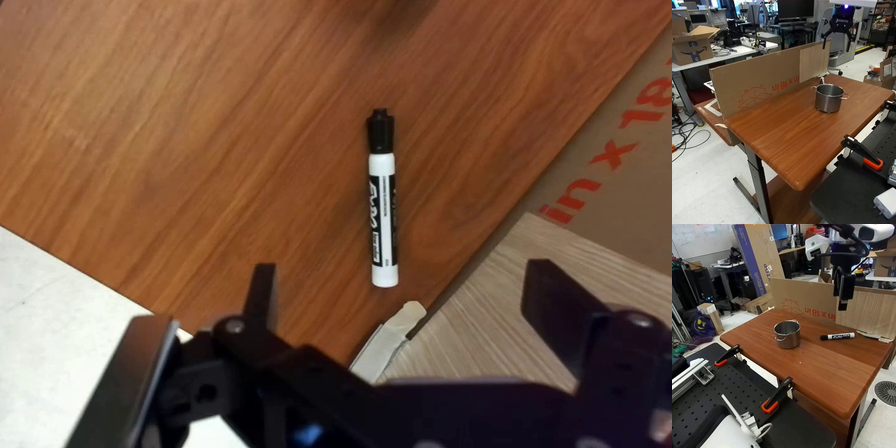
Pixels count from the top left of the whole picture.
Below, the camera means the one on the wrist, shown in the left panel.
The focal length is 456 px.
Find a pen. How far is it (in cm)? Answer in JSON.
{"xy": [384, 205], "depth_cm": 29.7}
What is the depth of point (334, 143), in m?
0.294
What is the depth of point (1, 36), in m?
0.261
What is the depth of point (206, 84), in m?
0.276
